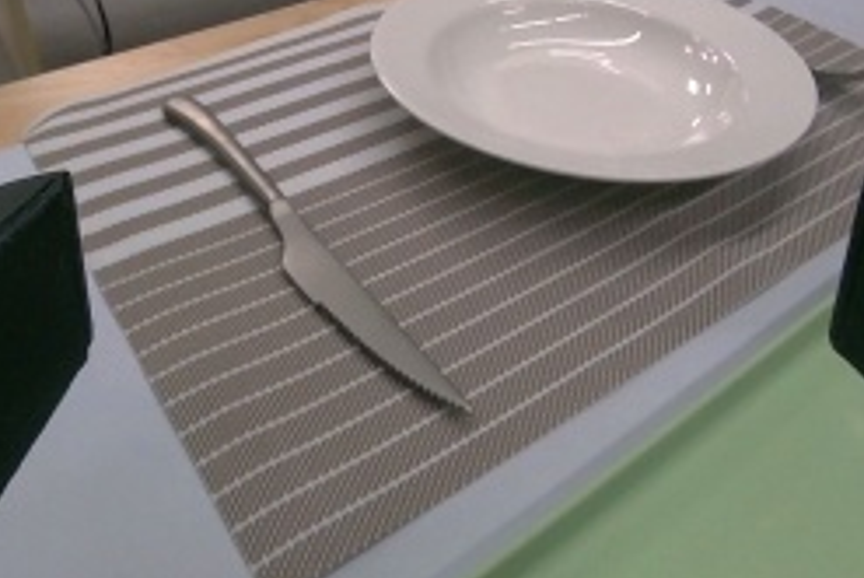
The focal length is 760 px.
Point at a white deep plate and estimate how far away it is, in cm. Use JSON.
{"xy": [585, 71], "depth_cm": 41.6}
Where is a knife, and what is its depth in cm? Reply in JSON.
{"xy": [320, 274], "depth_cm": 29.7}
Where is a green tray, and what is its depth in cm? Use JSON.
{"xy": [792, 502], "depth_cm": 22.3}
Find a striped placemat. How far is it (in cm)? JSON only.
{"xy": [550, 274], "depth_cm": 30.2}
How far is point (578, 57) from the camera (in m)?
0.43
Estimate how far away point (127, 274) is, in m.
0.30
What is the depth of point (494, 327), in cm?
28.0
